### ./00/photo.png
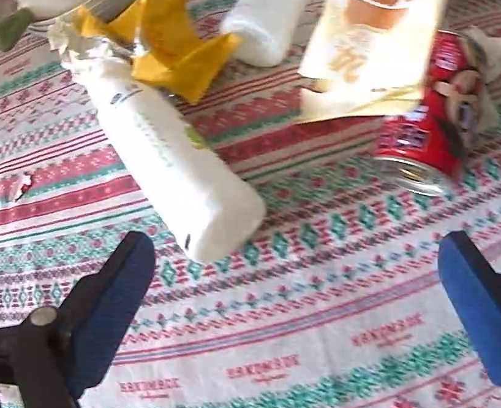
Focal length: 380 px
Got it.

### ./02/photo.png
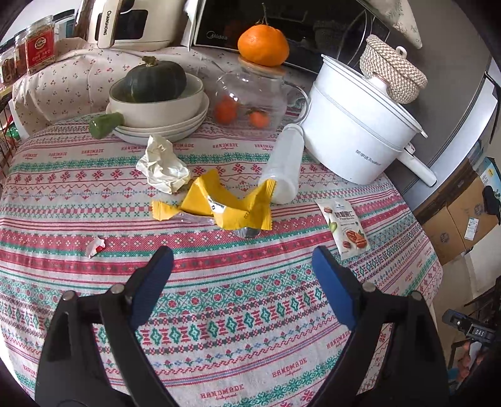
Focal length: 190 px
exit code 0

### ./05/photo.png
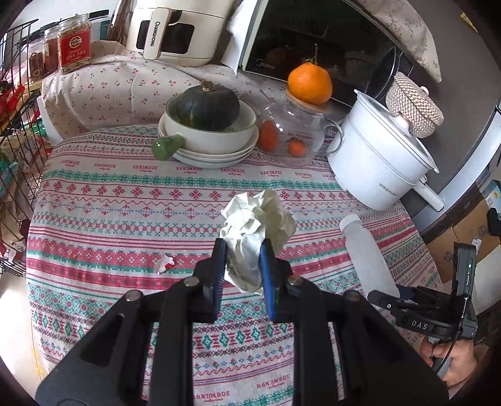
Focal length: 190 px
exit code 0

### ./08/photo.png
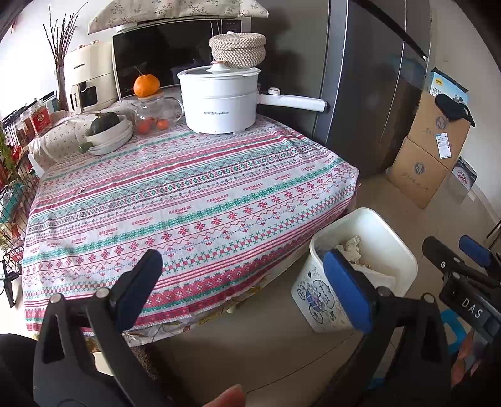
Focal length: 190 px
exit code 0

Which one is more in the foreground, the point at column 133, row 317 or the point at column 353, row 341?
the point at column 133, row 317
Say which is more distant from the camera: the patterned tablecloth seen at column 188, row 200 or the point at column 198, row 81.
the point at column 198, row 81
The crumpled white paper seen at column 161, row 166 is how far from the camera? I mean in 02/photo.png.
187 millimetres
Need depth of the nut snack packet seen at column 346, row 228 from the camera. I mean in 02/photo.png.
240 millimetres
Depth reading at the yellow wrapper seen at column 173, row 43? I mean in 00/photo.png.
236 millimetres
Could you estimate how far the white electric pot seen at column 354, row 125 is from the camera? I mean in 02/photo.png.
239 millimetres
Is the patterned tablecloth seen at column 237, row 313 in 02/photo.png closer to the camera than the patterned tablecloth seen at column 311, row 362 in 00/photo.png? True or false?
true
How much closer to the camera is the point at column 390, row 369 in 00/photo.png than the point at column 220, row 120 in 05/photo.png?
79 millimetres
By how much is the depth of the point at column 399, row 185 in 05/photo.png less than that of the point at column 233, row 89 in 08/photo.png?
139 millimetres
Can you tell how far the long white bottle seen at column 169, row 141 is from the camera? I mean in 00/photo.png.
201 millimetres
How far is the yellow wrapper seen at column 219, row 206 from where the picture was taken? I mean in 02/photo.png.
169 millimetres
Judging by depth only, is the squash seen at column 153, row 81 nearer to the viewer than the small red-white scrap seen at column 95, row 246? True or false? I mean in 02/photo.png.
false
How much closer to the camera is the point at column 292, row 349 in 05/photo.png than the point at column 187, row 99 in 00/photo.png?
77 millimetres
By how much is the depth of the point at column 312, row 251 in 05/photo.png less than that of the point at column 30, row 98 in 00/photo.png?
47 millimetres
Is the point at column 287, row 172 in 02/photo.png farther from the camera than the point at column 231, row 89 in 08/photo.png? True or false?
false
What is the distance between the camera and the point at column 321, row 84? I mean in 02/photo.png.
260 millimetres
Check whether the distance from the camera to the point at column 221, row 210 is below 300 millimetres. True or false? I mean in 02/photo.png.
true
